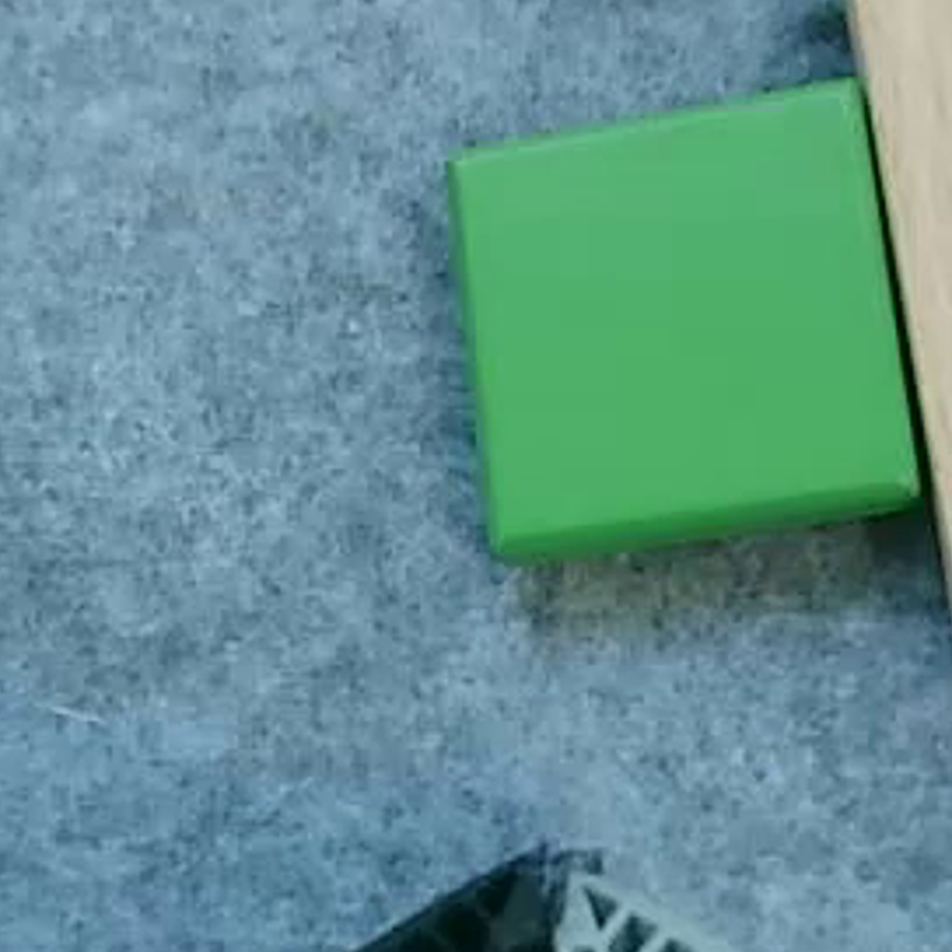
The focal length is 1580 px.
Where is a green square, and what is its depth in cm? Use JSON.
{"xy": [673, 278], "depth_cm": 12.4}
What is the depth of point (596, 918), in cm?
11.7
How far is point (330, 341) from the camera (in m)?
0.137
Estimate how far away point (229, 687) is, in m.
0.136
